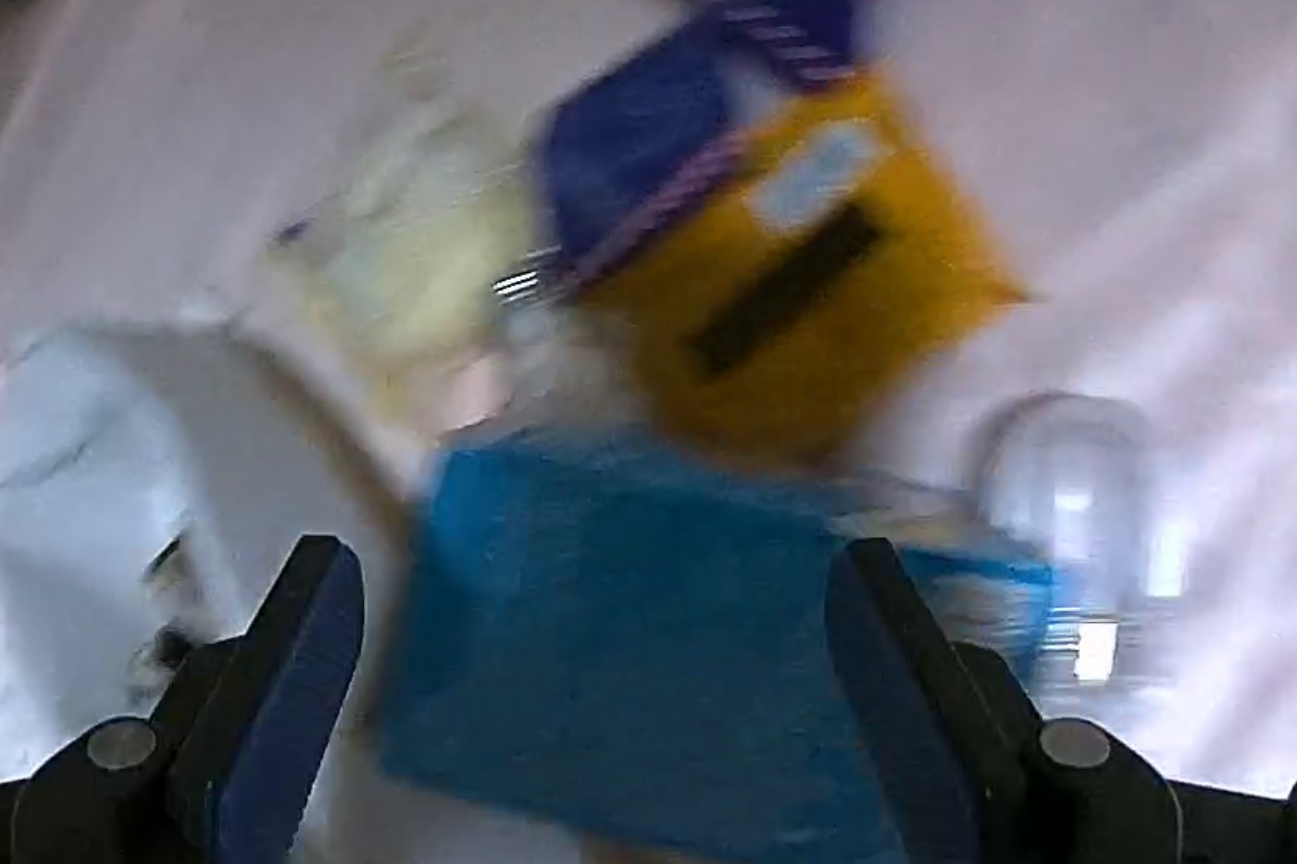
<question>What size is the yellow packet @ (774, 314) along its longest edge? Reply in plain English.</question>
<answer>Approximately 8.7 centimeters.</answer>
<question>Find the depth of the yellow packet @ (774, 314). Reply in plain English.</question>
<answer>I'd estimate 21.3 centimeters.</answer>
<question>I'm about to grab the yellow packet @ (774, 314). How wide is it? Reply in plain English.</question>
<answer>Around 6.0 centimeters, I'd say.</answer>
